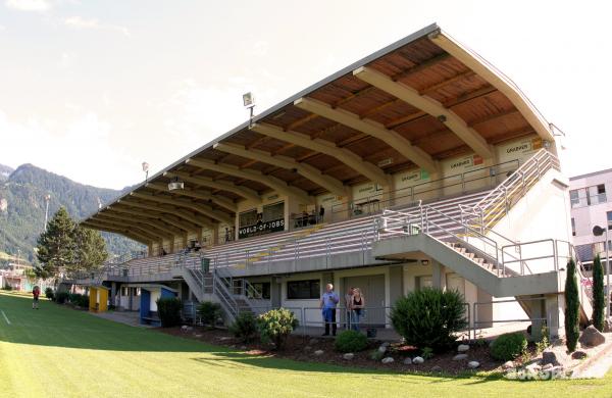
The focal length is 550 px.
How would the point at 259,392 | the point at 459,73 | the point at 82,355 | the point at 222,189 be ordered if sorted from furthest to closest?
the point at 222,189 → the point at 459,73 → the point at 82,355 → the point at 259,392

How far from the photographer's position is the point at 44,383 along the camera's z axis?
10.5 metres

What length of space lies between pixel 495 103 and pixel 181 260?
1862 cm

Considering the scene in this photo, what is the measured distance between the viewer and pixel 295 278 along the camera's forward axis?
2580cm

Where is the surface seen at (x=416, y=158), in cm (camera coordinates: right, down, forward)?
(518, -188, 2577)

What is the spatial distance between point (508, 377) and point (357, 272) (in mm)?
11955

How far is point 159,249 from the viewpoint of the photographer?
202 ft

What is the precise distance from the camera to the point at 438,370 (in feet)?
40.0

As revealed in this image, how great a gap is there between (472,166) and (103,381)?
1889 centimetres

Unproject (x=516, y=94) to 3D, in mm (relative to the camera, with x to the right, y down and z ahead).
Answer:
(7717, -3831, 20188)

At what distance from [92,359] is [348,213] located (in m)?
19.2

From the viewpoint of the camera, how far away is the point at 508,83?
1964 cm

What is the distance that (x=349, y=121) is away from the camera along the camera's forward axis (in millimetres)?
23109

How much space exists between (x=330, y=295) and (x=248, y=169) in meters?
16.3

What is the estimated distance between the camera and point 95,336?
21.3 metres

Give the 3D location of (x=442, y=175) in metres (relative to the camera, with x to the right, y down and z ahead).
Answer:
(6.55, -1.15, 26.48)

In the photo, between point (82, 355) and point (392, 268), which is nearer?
point (82, 355)

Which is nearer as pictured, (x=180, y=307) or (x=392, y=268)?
(x=392, y=268)

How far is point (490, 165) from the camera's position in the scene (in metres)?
24.2

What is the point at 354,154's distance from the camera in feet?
92.3

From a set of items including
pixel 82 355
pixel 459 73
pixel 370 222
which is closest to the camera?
pixel 82 355

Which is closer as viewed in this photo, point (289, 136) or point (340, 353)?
point (340, 353)

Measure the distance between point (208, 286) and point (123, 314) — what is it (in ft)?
43.1
